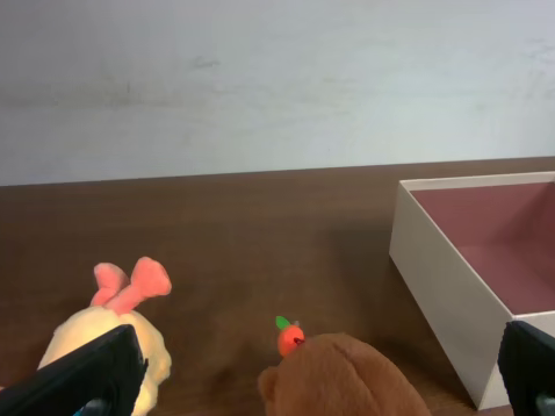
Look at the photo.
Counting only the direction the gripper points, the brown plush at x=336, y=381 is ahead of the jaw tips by 6.0 cm.
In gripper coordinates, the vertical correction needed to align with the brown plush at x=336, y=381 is 8.7 cm down.
